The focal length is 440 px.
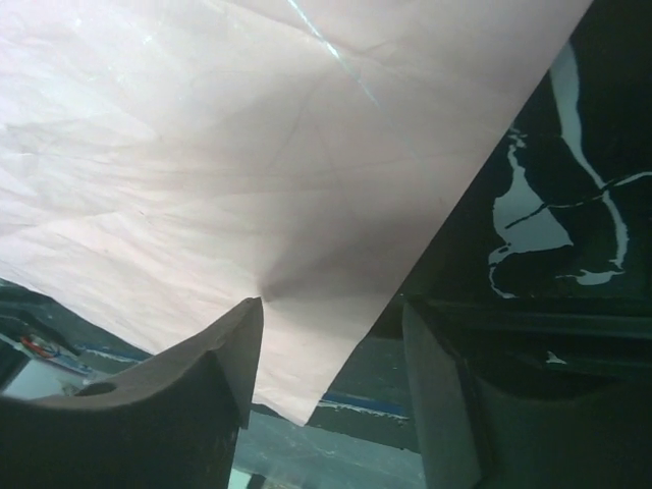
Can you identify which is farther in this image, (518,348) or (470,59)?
(518,348)

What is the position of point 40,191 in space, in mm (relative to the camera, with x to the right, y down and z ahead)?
(-105, -20, 165)

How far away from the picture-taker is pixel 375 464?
307mm

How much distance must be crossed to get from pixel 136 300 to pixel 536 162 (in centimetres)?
19.8

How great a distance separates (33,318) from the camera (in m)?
0.409

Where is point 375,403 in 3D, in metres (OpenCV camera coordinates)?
(0.024, 0.076, 0.210)

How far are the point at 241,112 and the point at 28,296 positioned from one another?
1.137 ft

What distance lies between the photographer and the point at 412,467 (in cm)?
27.3

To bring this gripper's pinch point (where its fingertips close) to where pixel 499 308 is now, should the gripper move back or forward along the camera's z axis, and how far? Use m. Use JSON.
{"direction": "back", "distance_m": 0.037}

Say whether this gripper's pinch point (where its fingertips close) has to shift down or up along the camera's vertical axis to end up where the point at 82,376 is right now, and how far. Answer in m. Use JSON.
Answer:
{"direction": "down", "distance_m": 0.130}

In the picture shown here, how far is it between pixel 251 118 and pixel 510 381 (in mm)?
71

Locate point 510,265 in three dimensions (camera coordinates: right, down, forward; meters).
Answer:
(0.042, 0.005, 0.098)

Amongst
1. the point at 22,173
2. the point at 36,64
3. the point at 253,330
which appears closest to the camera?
the point at 36,64

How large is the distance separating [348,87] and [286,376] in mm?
180

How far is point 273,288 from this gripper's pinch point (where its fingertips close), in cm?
2.2

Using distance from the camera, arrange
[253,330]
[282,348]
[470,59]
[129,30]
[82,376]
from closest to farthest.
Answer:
[470,59] → [129,30] → [253,330] → [282,348] → [82,376]

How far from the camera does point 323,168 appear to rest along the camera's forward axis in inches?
3.81

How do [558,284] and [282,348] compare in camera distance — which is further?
[282,348]

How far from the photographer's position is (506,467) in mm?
61

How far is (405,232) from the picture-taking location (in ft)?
0.338

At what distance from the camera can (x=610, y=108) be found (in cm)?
6.3

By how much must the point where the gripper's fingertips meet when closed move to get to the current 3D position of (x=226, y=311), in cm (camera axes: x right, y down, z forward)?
(-4.4, 0.7, 3.6)

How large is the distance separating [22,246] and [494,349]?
0.229 m

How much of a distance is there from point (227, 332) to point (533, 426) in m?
0.075

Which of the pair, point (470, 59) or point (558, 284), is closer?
point (470, 59)

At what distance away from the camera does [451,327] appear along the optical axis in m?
0.107

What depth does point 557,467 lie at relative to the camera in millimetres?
53
